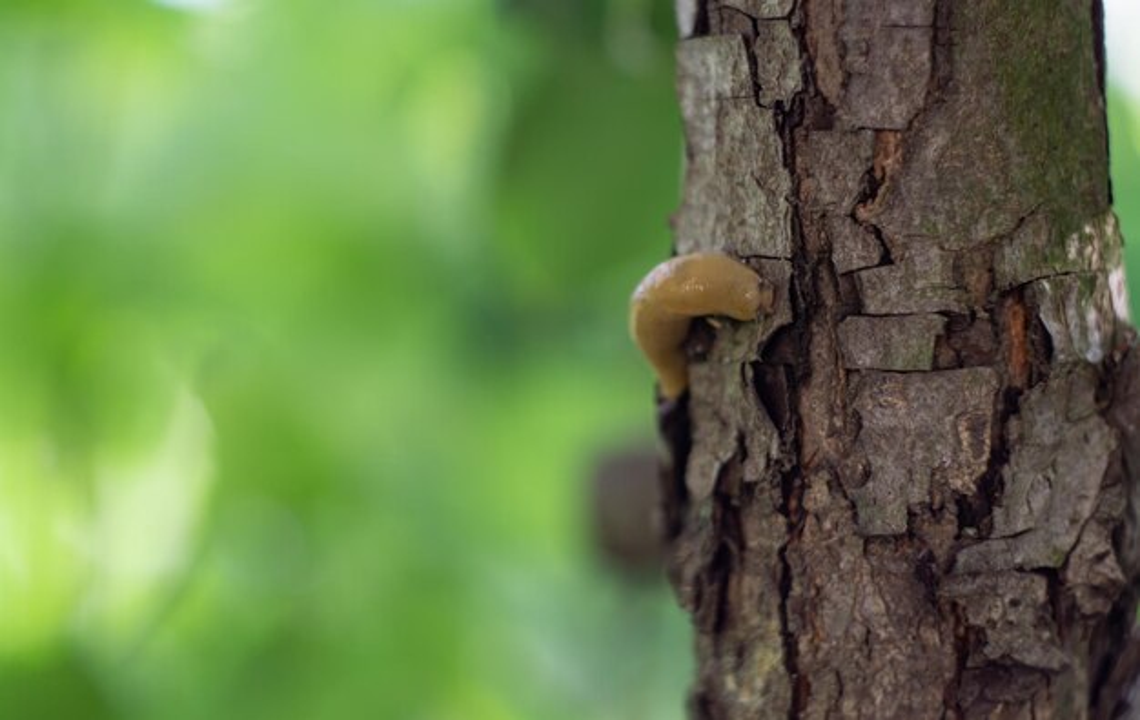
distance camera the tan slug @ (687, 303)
0.443 m
